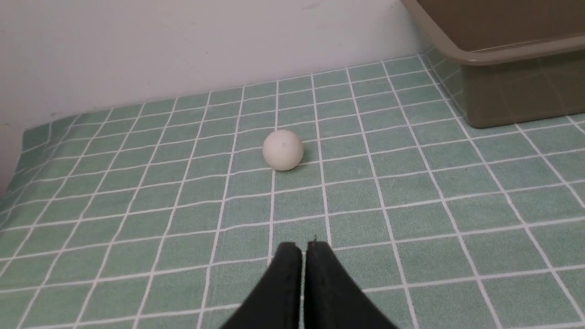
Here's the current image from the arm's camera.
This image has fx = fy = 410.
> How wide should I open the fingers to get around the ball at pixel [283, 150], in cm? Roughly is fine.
4 cm.
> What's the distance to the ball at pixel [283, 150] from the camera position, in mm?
387 mm.
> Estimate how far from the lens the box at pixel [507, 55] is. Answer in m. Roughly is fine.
0.34 m.
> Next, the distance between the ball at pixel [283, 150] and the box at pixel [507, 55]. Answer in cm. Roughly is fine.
21 cm.
